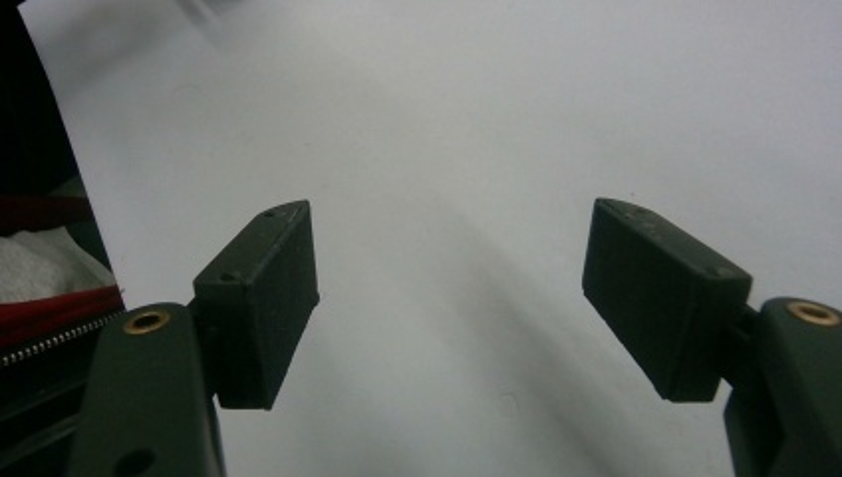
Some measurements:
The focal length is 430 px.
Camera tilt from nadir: 34°
